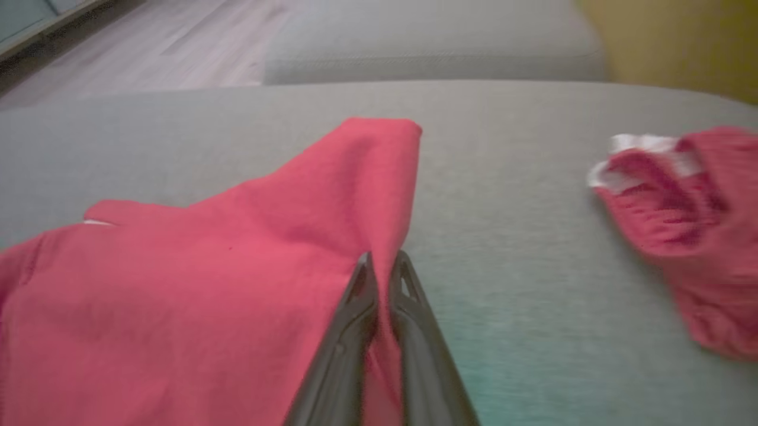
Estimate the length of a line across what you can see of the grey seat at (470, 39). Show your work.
Actual span ~ 50.3 cm
Edges: (272, 42), (597, 38)
Span in the image = sqrt((597 - 272)**2 + (42 - 38)**2) = 325 px
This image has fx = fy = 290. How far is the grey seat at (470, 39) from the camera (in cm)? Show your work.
Depth = focal length * actual span / span in the image = 290 * 50.3 / 325 = 44.9 cm
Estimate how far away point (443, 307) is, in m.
0.146
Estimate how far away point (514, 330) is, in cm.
13.9
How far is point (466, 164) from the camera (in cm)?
20.5
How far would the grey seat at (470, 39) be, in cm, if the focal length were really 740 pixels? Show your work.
Depth = focal length * actual span / span in the image = 740 * 50.3 / 325 = 114.5 cm
